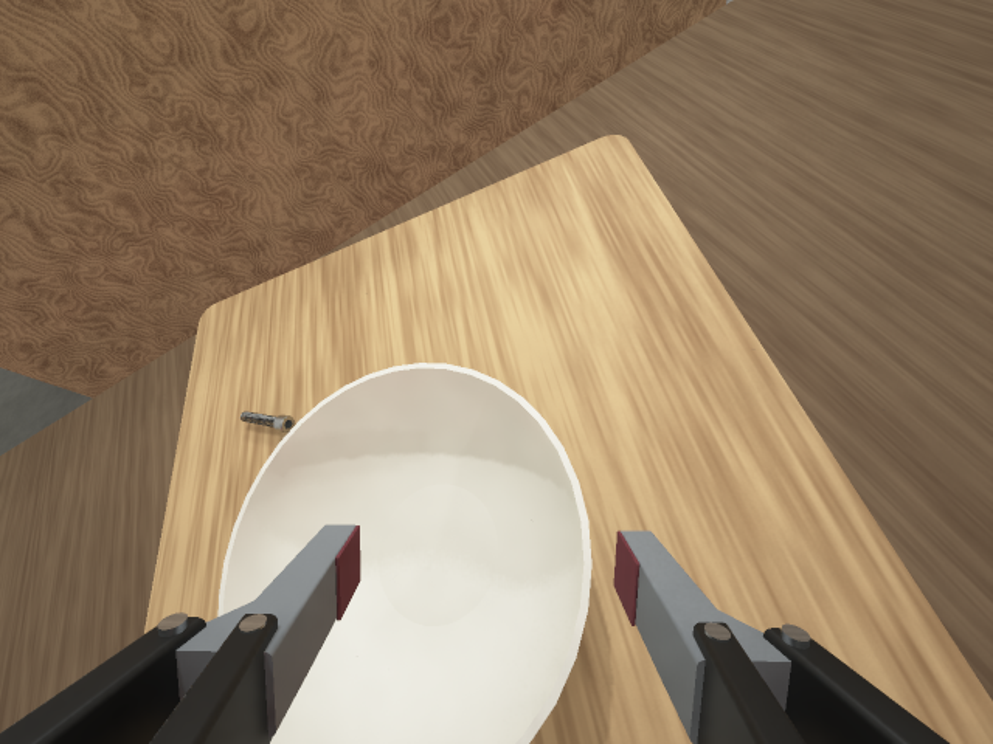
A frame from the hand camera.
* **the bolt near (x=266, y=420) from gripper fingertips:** 244 millimeters
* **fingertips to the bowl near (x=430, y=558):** 122 millimeters
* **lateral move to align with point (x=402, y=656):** Left: 45 millimeters
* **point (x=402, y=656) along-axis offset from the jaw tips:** 74 millimeters
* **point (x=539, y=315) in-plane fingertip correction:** Right: 32 millimeters and up: 72 millimeters
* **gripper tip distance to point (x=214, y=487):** 271 millimeters
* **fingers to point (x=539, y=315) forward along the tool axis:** 169 millimeters
